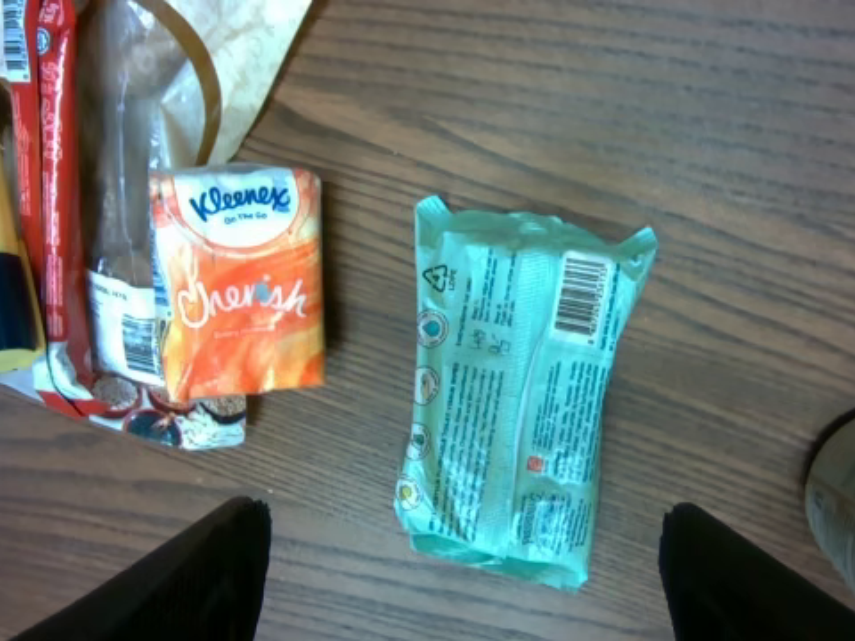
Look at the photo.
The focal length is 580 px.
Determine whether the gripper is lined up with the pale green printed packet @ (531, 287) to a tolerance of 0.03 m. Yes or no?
yes
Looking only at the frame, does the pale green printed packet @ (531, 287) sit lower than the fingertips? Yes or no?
no
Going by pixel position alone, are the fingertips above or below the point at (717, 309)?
below
